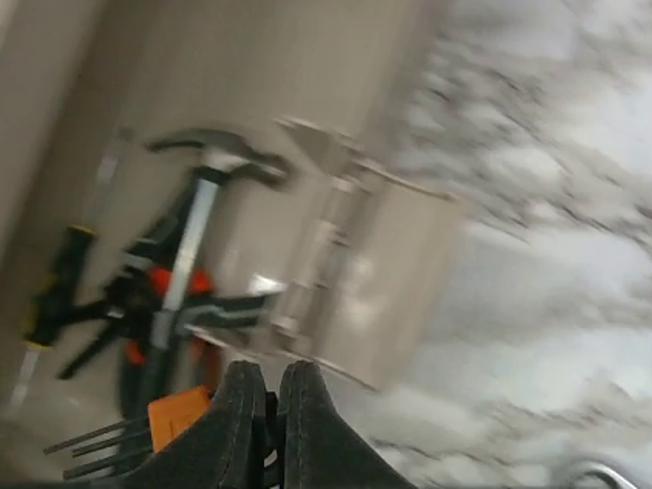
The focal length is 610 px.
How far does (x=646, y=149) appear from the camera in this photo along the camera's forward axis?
1.074 feet

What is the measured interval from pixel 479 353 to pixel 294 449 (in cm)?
26.1

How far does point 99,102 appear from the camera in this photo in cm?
39.2

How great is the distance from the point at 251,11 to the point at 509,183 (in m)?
0.200

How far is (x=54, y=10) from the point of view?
0.885ft

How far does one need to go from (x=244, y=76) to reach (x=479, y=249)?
185mm

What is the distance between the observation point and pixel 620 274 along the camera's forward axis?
1.046ft

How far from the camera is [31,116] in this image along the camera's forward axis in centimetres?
27.5

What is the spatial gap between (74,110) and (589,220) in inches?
12.07

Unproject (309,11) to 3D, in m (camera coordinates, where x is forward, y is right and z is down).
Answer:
(0.393, -0.011, -0.145)

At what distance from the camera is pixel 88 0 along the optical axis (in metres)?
0.288

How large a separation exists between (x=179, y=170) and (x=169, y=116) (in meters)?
0.039

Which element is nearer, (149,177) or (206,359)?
(206,359)

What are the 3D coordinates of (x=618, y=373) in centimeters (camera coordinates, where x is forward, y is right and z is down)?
(31.0, 15.0, 6.6)

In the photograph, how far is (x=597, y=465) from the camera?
0.300m

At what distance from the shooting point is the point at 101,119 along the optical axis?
0.399 metres

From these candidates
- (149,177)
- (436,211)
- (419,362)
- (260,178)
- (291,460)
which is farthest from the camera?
(149,177)

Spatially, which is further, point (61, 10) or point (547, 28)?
point (547, 28)

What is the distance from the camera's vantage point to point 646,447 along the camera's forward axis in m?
0.299

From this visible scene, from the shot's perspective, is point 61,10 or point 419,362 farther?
point 419,362

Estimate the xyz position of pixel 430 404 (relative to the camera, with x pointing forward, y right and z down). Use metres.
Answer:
(0.332, 0.058, 0.089)

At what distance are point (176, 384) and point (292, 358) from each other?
0.134m

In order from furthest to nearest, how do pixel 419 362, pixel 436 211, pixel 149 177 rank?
pixel 149 177
pixel 419 362
pixel 436 211
